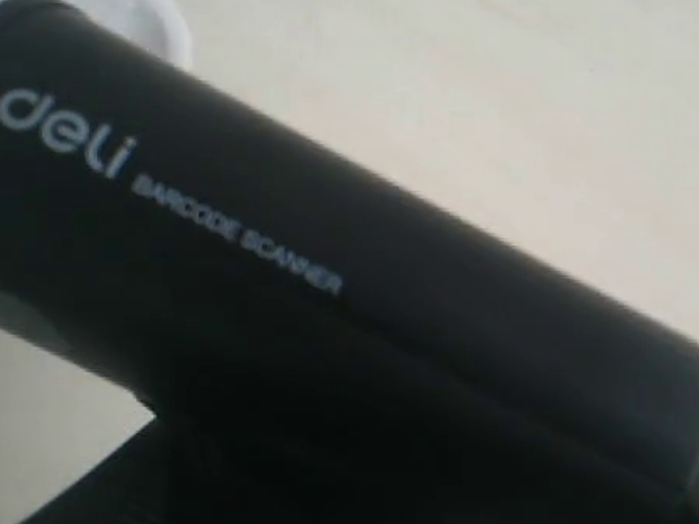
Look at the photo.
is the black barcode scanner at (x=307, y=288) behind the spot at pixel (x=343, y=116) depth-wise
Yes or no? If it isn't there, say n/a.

no

